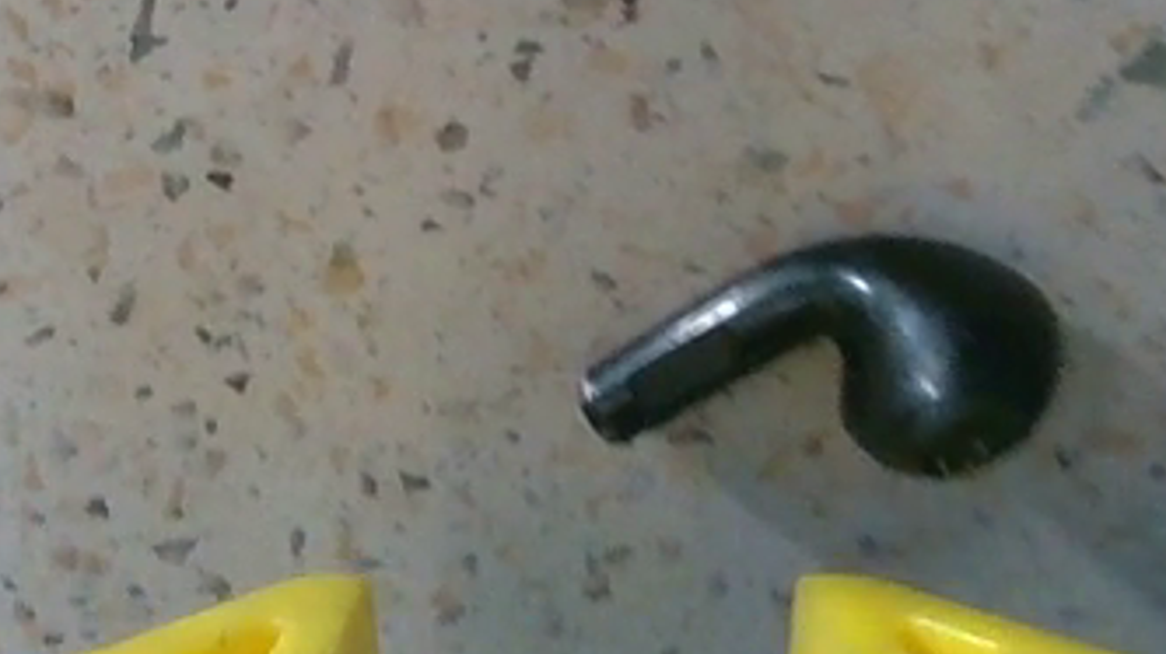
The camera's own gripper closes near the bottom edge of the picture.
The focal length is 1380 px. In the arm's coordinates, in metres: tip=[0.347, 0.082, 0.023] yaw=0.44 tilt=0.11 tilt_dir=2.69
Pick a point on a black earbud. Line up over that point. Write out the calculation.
Black earbud: at (947, 337)
Going straight down, the gripper lands at: (590, 504)
Error right in the image ≈ 0.024 m
Error up in the image ≈ 0.020 m
Image right, in the arm's axes = (cos(yaw), sin(yaw)) = (cos(0.44), sin(0.44)) = (0.905, 0.426)
Image up, in the arm's axes = (-sin(yaw), cos(yaw)) = (-0.426, 0.905)
Move = error right × image right + error up × image up = 0.024 × (0.905, 0.426) + 0.020 × (-0.426, 0.905) = (0.013, 0.028) m
Target = tip + move = (0.347, 0.082) + (0.013, 0.028) = (0.360, 0.110) m
Length of the move = √(0.013² + 0.028²) = 0.031 m
Already lined up (within 0.02 m)? 0.031 ≥ 0.02, so no
